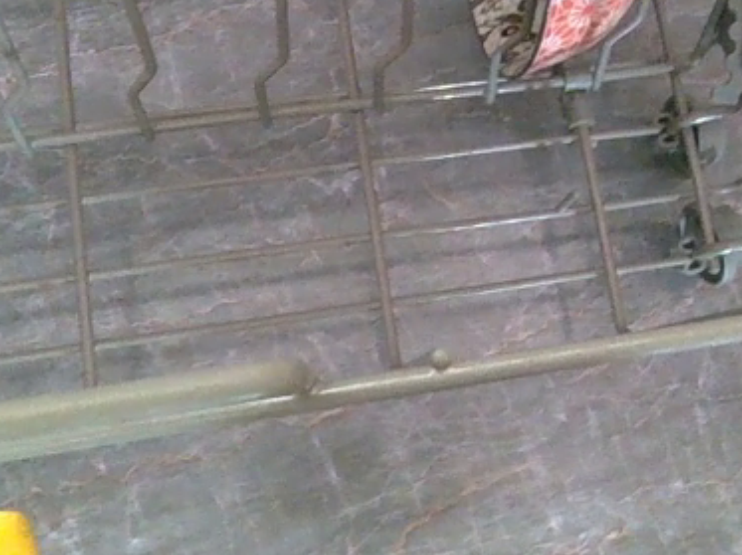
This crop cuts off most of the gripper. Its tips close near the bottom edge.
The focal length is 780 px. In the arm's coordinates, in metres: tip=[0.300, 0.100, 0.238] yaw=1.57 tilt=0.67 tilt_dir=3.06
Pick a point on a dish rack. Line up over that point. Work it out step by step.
Dish rack: pixel (293, 170)
Where the gripper would land: (392, 464)
Gap right in the image ≈ -0.043 m
Gap up in the image ≈ 0.122 m
Image right, in the arm's axes = (cos(yaw), sin(yaw)) = (cos(1.57), sin(1.57)) = (0.001, 1.000)
Image up, in the arm's axes = (-sin(yaw), cos(yaw)) = (-1.000, 0.001)
Move = gap right × image right + gap up × image up = -0.043 × (0.001, 1.000) + 0.122 × (-1.000, 0.001) = (-0.122, -0.043) m
Target = tip + move = (0.300, 0.100) + (-0.122, -0.043) = (0.178, 0.057) m
Distance to move = √((-0.122)² + (-0.043)²) = 0.129 m
Lined up to begin with (within 0.02 m)? 0.129 ≥ 0.02, so no
